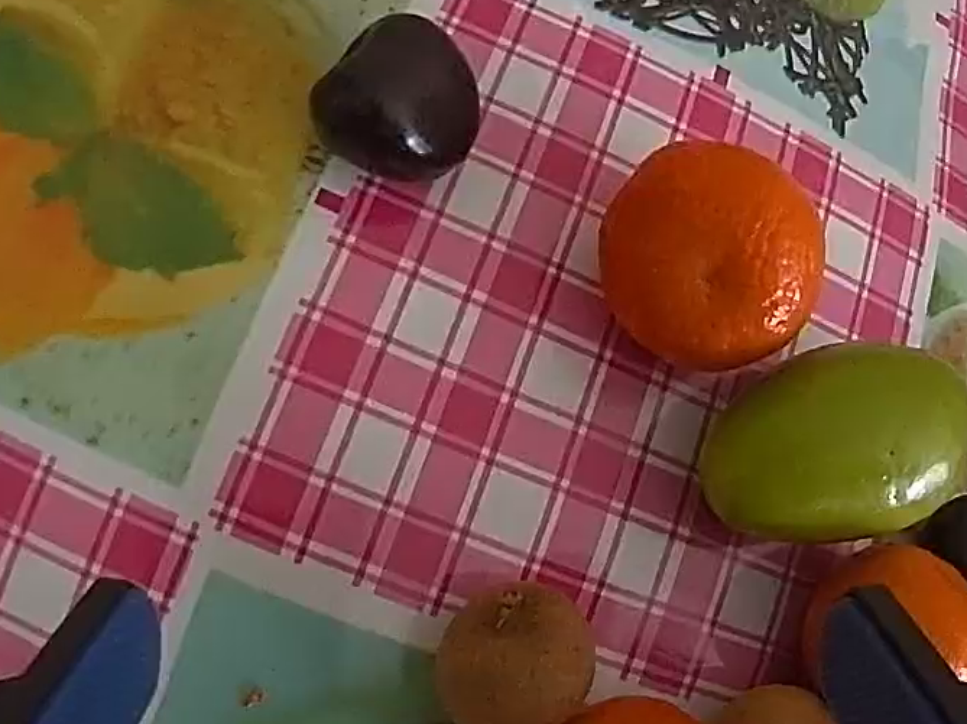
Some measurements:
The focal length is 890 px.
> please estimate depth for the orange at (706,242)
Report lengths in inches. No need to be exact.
Around 6 in.
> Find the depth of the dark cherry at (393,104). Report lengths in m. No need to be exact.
Roughly 0.15 m.
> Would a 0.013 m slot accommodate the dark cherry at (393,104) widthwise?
no
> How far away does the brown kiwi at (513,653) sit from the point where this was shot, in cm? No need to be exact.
I'd say 13 cm.
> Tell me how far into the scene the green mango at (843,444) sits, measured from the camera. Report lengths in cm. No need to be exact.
The green mango at (843,444) sits about 14 cm away.
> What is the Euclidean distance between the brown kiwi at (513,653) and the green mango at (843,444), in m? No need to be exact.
The distance is about 0.07 m.
